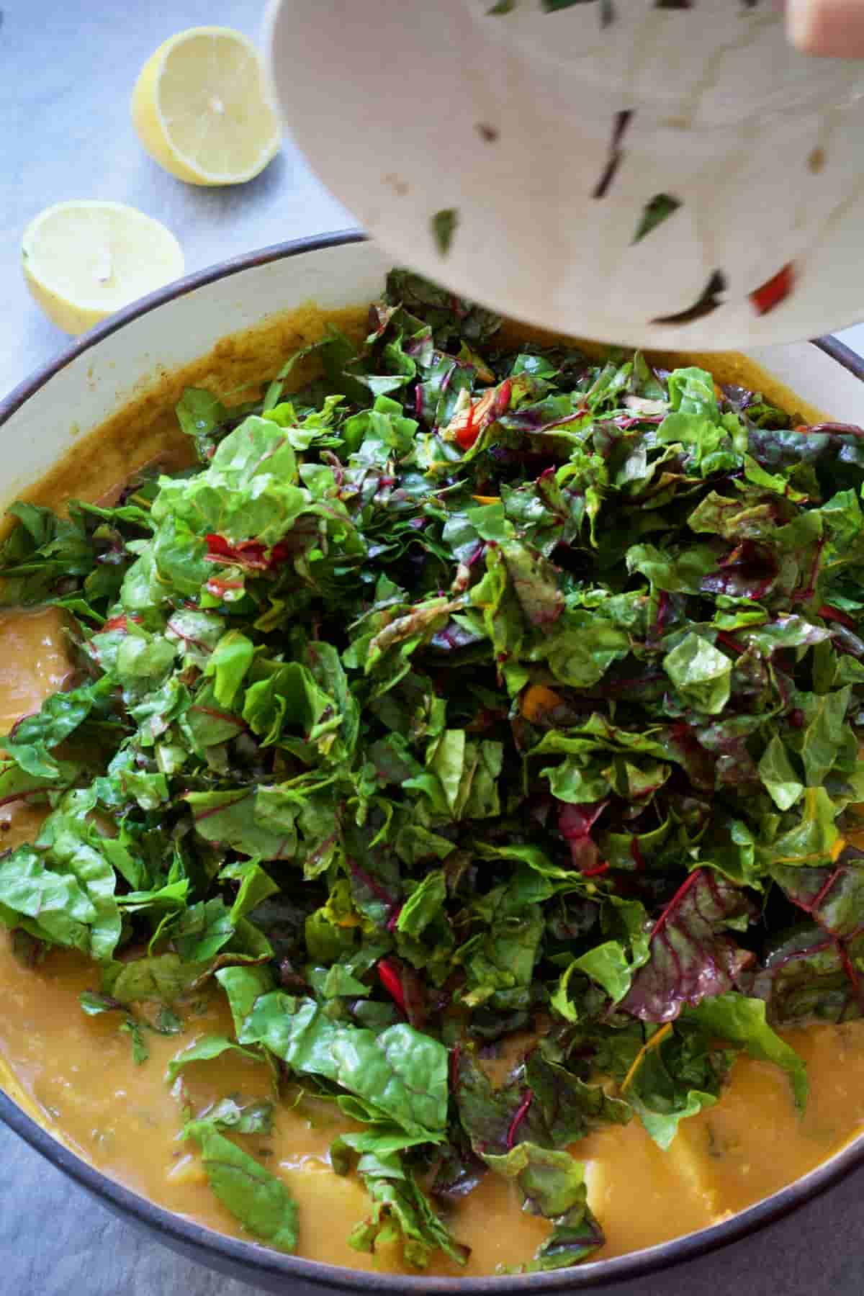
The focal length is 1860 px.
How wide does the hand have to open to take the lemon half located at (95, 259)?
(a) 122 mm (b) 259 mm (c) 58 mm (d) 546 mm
(c)
